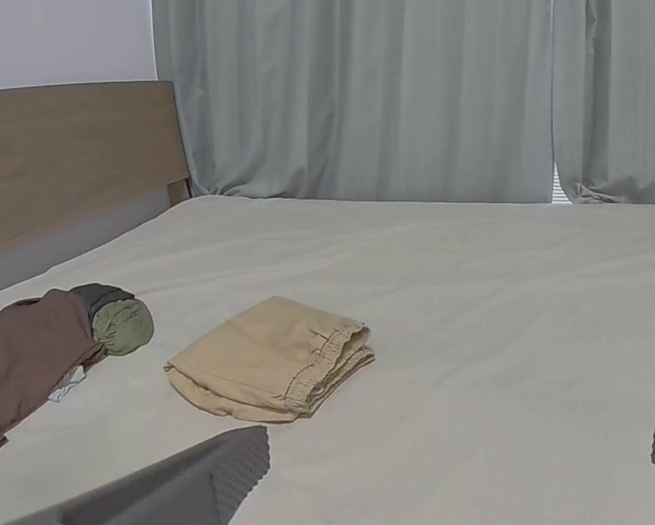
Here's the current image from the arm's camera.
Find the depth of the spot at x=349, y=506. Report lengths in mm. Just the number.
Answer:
394
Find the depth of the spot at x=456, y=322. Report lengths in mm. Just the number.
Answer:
676
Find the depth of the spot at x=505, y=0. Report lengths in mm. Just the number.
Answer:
1082
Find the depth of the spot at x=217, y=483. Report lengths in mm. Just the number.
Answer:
85
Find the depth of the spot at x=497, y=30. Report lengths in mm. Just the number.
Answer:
1136
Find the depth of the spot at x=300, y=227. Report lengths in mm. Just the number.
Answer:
1256
